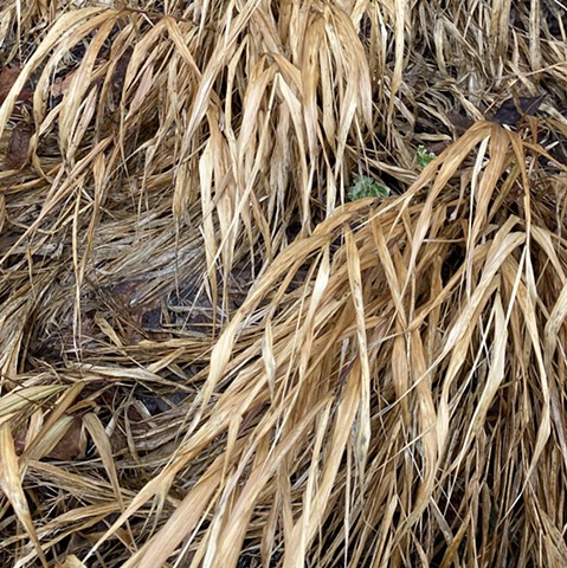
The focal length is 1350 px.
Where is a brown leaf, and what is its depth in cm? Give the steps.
Location: (18, 147)
Edge pixels: (12, 168), (24, 124)
Span in the image = √((24 − 12)² + (168 − 124)²) = 46 px
True span ≈ 5.0 cm
Depth = focal length × true span ÷ span in the image = 1350 × 5.0 ÷ 46 = 146.7 cm
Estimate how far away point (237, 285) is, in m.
1.39
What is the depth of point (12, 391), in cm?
129.7
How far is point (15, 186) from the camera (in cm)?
146.0
